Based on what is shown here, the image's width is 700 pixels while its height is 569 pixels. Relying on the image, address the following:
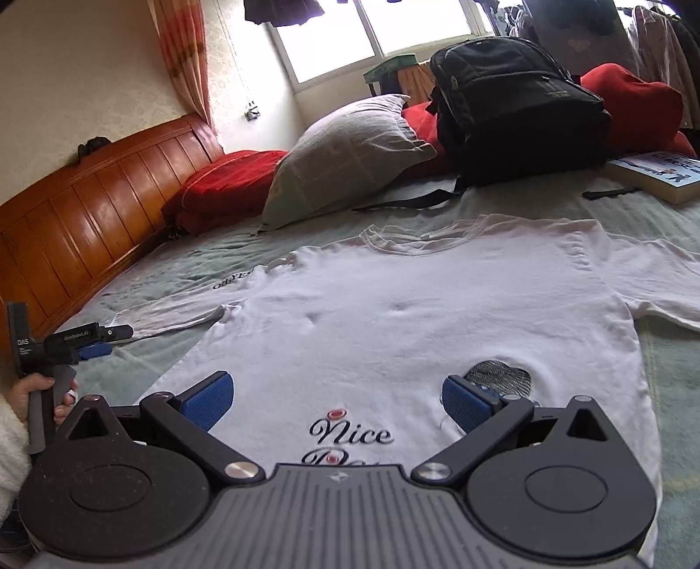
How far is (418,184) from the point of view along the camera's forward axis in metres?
0.663

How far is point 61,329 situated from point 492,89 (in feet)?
4.415

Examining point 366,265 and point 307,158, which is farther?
point 307,158

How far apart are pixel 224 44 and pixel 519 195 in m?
2.334

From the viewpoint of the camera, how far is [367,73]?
1.708m

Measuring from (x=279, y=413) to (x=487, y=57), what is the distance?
71.9 cm

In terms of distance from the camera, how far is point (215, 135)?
5.195 feet

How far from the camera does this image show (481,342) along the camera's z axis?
0.761 feet

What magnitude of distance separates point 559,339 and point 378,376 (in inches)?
5.64

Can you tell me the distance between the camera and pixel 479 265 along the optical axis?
323mm

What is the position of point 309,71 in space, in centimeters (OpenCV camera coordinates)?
(-24.5, -191.6, 224.0)

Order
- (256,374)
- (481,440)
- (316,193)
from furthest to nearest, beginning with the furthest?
(316,193) > (256,374) > (481,440)

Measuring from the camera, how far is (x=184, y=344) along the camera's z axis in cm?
40.9

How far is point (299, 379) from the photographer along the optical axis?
0.274 metres

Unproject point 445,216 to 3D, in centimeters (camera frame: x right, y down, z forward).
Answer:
(16.4, -12.8, 47.2)

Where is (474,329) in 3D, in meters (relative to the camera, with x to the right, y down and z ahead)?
(0.109, 0.024, 0.246)

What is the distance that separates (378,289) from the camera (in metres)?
0.352

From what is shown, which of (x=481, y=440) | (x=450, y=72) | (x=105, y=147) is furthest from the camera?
(x=105, y=147)

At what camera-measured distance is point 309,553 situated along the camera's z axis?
37mm

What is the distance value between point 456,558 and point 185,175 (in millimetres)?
1717

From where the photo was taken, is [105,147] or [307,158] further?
[105,147]

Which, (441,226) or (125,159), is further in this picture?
(125,159)

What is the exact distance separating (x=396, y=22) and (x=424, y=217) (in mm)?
2311
